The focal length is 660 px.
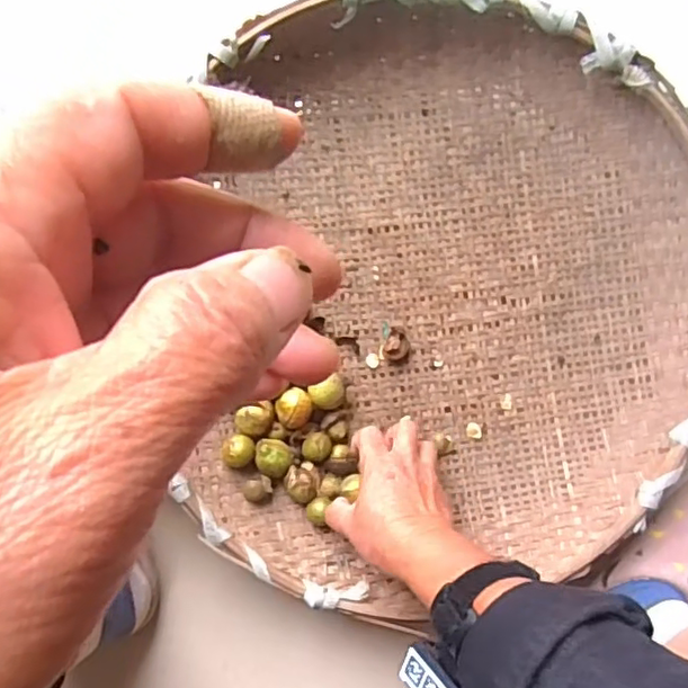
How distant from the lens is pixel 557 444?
1.897 feet

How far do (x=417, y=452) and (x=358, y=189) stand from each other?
0.231m

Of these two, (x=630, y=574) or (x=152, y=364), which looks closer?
(x=152, y=364)

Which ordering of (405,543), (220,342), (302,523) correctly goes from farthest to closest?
(302,523) > (405,543) > (220,342)

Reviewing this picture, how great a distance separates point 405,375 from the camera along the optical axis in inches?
23.05

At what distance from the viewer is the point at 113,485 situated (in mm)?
87

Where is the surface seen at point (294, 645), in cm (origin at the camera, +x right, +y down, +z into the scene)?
(-4.4, 27.1, 58.3)

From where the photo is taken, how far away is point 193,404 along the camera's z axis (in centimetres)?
9.6

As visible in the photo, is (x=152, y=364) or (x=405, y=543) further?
(x=405, y=543)

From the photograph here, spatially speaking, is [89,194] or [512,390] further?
[512,390]

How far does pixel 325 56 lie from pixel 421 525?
0.383 metres

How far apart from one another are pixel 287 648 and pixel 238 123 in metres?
0.546

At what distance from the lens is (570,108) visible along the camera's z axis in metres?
0.563

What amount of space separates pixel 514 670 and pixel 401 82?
0.463 m

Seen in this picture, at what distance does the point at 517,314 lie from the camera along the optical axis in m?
0.588

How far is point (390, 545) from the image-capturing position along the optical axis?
1.483 feet

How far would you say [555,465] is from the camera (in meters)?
0.576

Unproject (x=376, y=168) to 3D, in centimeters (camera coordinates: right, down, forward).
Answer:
(2.9, -15.2, 58.7)

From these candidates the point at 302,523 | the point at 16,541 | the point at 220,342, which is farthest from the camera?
the point at 302,523

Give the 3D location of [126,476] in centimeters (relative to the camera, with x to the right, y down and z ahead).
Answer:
(-2.8, 1.7, 8.8)

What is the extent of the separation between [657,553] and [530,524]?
117 mm

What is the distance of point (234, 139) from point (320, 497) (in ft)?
1.453

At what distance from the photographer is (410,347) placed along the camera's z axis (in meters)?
0.587
